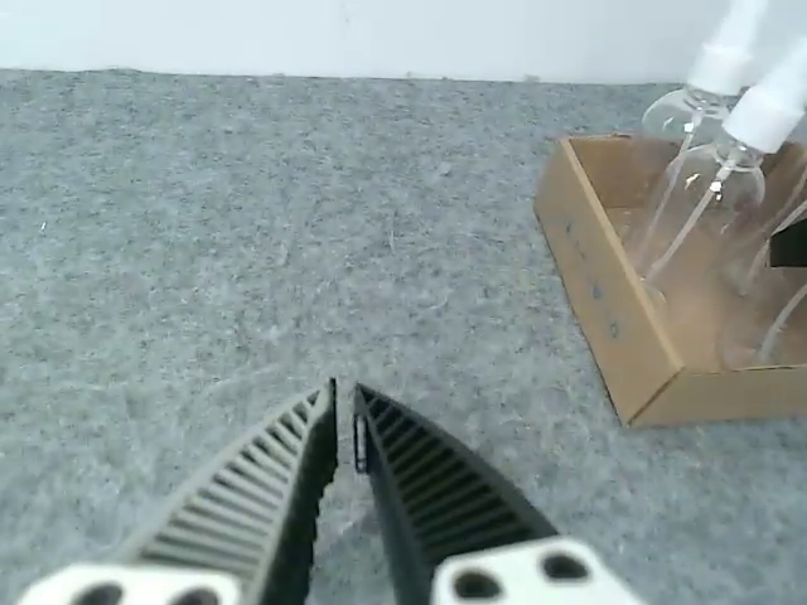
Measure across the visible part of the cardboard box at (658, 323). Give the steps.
True size ≈ 17.3 cm
Edges: (543, 176), (733, 418)
Size in pixels = √((733 - 543)² + (418 - 176)²) = 308 px
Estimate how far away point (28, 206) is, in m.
0.322
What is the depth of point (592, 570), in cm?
7.5
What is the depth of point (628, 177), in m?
0.361
